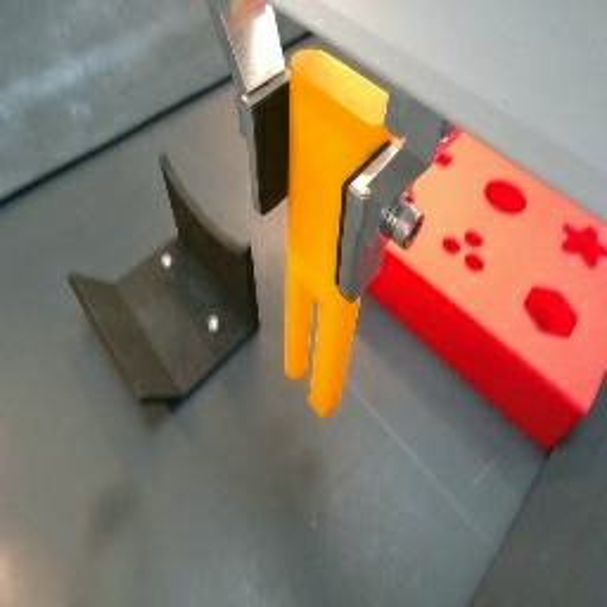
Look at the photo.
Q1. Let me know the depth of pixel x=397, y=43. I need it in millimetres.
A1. 73 mm

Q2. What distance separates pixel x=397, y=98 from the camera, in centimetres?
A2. 9.1 cm

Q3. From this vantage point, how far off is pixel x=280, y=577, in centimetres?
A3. 23.0 cm

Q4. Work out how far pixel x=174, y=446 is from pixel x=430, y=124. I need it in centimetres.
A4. 24.7 cm

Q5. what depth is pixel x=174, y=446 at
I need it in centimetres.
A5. 27.1 cm

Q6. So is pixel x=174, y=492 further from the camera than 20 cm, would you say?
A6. yes

